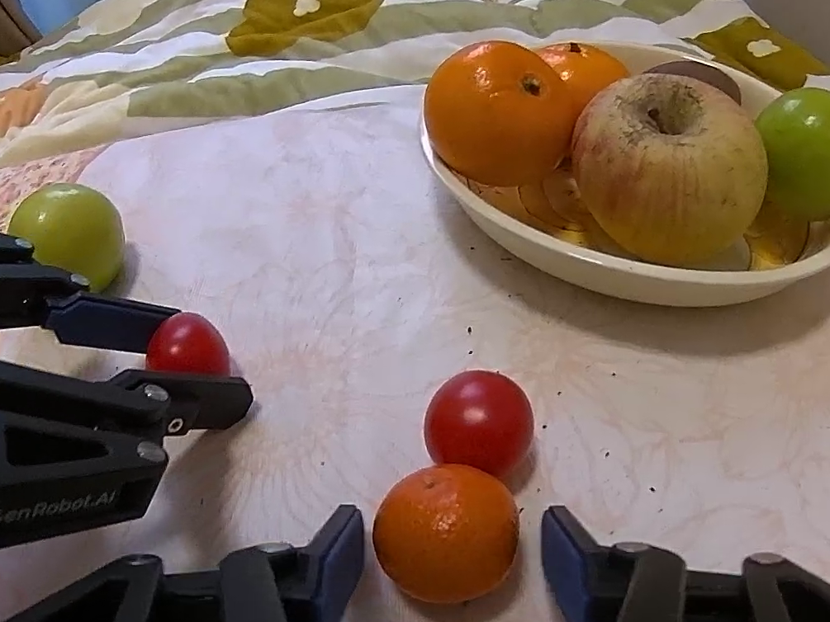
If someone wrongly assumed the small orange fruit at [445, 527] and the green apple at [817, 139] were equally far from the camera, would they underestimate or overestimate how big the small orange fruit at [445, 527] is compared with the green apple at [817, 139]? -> overestimate
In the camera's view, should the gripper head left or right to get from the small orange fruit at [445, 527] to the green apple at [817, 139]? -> right
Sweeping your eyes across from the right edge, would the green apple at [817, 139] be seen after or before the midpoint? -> before
